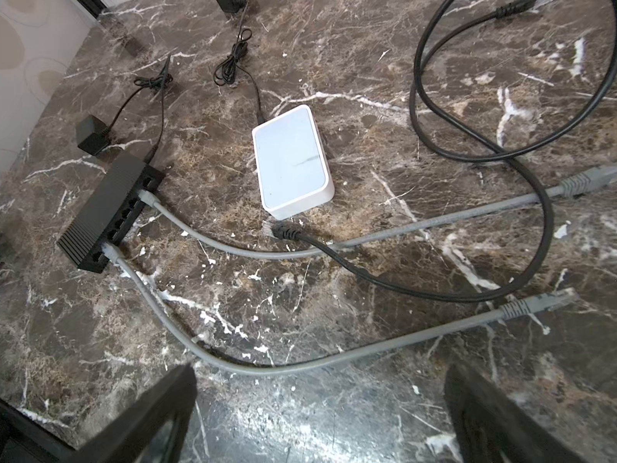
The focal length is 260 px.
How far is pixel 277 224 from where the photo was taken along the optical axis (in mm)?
266

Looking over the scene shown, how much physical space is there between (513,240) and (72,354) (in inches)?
18.15

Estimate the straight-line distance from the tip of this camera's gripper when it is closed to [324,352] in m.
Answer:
0.124

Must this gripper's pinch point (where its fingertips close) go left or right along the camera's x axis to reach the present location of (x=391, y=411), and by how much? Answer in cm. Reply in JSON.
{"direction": "right", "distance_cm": 5.5}

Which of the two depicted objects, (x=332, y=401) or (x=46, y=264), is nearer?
(x=332, y=401)

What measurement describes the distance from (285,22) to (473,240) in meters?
0.370

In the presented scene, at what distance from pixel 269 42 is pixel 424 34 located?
212 mm

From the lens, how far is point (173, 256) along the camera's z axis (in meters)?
0.305

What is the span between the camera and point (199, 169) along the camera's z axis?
1.105 ft

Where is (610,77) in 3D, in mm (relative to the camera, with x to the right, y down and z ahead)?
(194, -92, 155)

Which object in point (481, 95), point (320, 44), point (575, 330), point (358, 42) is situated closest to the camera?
point (575, 330)

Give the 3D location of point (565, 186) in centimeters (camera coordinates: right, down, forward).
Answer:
(18.3, -3.0, 17.4)

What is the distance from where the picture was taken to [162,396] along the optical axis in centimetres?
7.9

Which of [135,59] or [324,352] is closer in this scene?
[324,352]

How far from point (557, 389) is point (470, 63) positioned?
26.1 cm

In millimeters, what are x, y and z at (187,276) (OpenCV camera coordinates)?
(-129, 45, 288)

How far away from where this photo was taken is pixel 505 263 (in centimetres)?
18.3

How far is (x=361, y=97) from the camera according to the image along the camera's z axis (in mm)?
279

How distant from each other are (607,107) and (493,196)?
10.8cm

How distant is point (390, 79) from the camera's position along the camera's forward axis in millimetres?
273

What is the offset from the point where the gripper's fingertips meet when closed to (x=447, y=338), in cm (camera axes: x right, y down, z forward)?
(9.7, 2.2, 8.8)

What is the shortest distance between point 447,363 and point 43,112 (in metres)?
0.816

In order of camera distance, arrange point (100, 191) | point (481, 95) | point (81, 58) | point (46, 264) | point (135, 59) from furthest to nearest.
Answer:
point (81, 58) → point (135, 59) → point (46, 264) → point (100, 191) → point (481, 95)

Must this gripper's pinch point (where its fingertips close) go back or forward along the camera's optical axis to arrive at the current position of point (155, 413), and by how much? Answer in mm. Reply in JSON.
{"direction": "back", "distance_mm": 19}

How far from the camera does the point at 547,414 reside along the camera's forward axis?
151 mm

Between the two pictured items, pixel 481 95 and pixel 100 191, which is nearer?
pixel 481 95

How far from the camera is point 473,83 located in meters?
0.236
